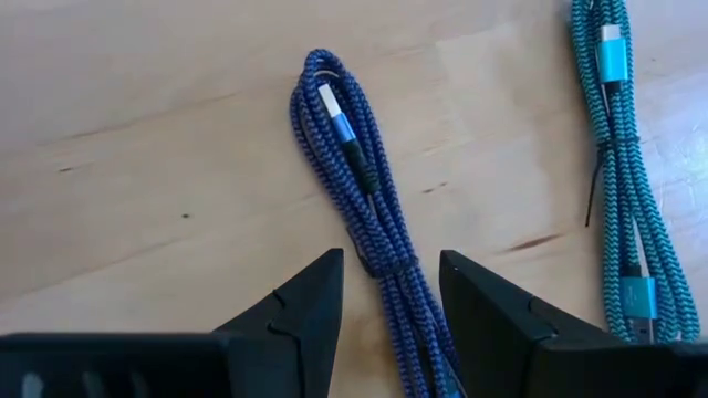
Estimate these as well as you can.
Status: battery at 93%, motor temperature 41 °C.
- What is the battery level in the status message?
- 93%
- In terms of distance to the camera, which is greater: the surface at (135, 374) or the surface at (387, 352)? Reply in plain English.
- The surface at (387, 352) is more distant.
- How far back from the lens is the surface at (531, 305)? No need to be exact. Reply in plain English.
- 69 mm from the camera.
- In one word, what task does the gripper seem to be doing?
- Grasping
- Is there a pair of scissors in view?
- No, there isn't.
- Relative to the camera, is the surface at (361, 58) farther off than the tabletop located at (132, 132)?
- yes
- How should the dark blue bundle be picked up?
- Grip it gently around the middle where it is tied, so that it stays bundled.
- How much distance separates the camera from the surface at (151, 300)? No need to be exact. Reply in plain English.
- Its depth is about 127 mm.
